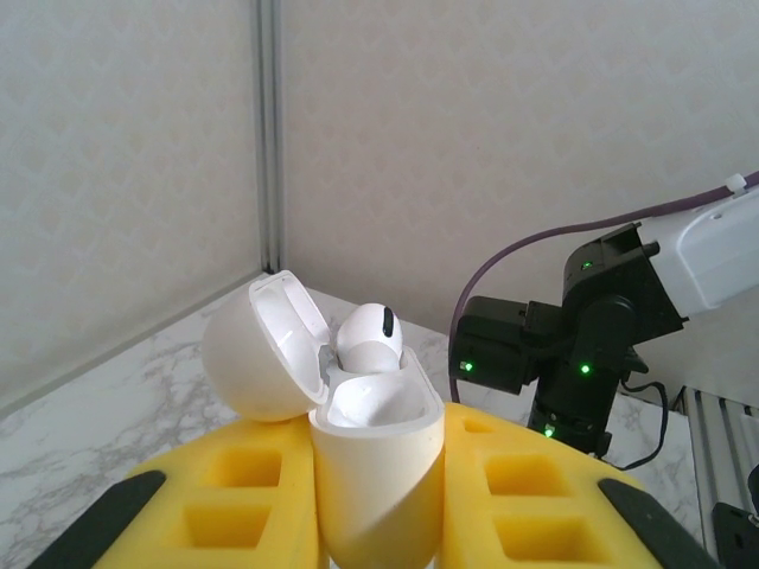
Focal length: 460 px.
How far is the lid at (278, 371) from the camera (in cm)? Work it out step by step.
Real span ≈ 2.0 cm
Endpoints: (237, 294), (301, 414)
Apparent span = √((301 − 237)² + (414 − 294)²) = 136 px
Distance = focal length × real span / apparent span = 460 × 2.0 / 136 = 6.8 cm
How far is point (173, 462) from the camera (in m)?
0.065
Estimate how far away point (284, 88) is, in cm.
77.7
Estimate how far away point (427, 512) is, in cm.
6.8
